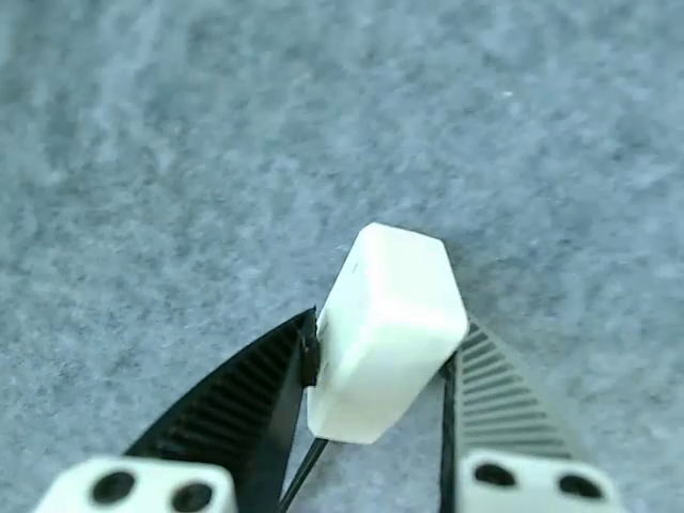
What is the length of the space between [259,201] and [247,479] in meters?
0.06

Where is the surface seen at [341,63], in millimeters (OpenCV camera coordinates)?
(0, -41, 102)

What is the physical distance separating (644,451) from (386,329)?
0.370 ft

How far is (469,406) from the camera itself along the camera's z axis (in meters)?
0.09

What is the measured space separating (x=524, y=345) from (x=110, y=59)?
124 millimetres

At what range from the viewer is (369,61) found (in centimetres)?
10.2

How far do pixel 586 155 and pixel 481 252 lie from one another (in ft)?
0.10

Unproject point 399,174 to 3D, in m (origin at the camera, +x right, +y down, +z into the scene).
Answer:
(0.013, -0.019, 0.113)

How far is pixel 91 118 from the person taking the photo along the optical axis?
0.11 meters

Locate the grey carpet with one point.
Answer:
(161, 160)

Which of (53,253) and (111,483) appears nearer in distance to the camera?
(111,483)

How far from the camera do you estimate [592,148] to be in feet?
0.36

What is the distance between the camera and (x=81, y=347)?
0.447 feet

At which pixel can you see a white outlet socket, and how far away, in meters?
(390, 294), 0.096 meters

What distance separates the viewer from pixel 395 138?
109 millimetres

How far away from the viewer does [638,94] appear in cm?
10.4

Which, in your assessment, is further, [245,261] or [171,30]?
[245,261]

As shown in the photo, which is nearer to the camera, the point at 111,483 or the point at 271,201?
the point at 111,483

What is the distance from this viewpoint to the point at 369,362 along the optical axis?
0.339 feet
